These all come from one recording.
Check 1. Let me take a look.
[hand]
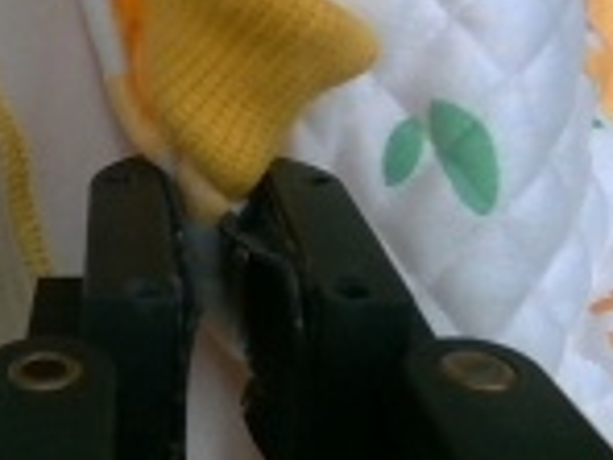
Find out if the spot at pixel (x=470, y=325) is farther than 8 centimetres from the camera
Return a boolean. True
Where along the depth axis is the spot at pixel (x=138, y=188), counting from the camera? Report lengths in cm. Approx. 9.1 centimetres
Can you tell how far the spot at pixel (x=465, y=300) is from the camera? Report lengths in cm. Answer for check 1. Approx. 10.7 centimetres
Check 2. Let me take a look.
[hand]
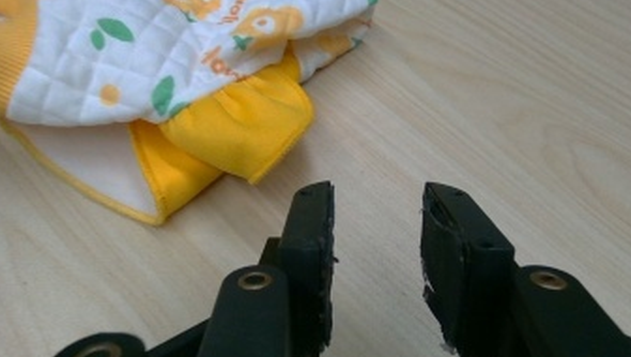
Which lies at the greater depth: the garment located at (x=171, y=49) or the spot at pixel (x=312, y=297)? The garment located at (x=171, y=49)
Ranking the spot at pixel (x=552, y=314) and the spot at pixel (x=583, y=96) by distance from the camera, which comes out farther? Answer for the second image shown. The spot at pixel (x=583, y=96)
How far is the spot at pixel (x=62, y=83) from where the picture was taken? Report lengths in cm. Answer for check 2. Approx. 14.1 centimetres
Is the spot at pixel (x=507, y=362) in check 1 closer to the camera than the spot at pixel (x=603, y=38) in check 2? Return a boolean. True
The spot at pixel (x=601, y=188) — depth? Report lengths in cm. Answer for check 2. Approx. 16.9 centimetres
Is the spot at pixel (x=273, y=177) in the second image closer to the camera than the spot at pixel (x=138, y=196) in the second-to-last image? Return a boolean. False
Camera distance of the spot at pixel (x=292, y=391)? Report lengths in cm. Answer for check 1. Approx. 8.0 centimetres
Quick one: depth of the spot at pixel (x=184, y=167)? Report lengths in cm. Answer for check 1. Approx. 9.3 centimetres
